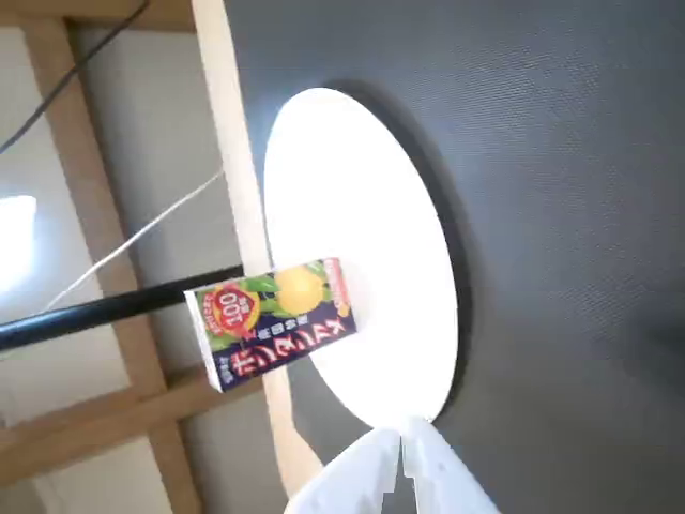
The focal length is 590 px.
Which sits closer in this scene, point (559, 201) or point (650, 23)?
point (650, 23)

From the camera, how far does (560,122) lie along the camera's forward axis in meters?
0.14

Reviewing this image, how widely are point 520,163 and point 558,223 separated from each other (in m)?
0.02

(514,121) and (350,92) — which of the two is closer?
(514,121)

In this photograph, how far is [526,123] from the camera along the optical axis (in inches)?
6.04

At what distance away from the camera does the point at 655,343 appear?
5.41 inches

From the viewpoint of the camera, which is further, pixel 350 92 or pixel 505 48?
pixel 350 92

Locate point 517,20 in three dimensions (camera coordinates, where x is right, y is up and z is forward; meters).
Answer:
(0.035, 0.062, 0.142)

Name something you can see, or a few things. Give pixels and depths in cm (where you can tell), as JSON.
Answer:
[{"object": "mat", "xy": [557, 213], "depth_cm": 15.5}, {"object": "dish", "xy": [353, 182]}, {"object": "box", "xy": [273, 322]}]

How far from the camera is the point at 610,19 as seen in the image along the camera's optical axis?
120 mm

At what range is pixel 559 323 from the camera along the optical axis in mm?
166

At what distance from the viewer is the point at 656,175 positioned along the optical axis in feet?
0.41

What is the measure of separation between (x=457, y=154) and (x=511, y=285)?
0.04m

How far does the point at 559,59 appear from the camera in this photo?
0.447 ft

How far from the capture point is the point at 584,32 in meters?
0.13

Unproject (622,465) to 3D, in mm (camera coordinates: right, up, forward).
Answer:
(73, -65, 157)

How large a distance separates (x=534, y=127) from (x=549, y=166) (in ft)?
0.04
